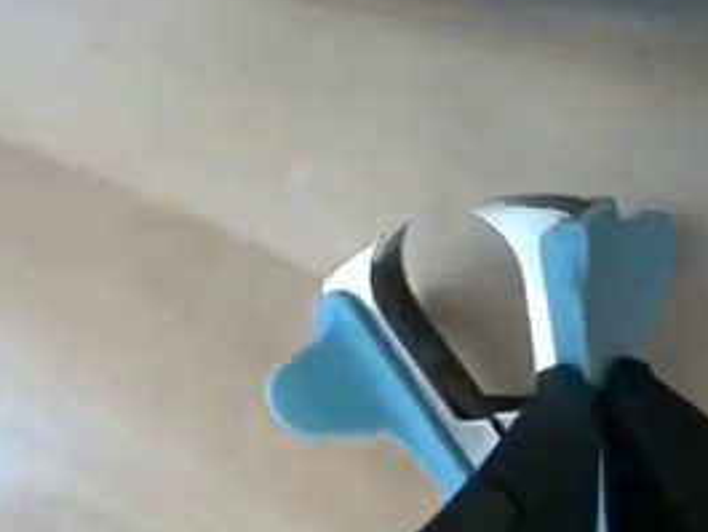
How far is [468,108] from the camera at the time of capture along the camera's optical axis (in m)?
0.141

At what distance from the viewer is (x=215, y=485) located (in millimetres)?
187

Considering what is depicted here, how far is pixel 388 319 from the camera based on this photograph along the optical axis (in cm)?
13.6

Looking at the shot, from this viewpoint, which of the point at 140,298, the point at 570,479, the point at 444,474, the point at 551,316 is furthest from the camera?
the point at 140,298

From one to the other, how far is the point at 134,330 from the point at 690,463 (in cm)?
15.3

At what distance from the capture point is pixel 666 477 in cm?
7.0

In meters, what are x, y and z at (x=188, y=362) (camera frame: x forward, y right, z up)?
(0.192, -0.034, -0.020)

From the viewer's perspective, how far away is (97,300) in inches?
8.38

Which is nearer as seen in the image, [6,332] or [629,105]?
[629,105]

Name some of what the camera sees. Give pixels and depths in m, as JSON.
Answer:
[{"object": "light-blue staple remover", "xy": [450, 343], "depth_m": 0.145}]

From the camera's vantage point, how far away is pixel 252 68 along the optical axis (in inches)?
6.93

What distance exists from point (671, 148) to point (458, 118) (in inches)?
1.51

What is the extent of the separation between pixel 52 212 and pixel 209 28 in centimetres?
6.9

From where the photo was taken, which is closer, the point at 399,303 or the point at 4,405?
the point at 399,303

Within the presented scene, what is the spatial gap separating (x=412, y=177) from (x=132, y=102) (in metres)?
0.082

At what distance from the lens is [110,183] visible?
208mm

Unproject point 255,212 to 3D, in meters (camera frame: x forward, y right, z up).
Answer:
(0.177, -0.019, 0.011)

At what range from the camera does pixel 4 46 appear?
0.238 metres
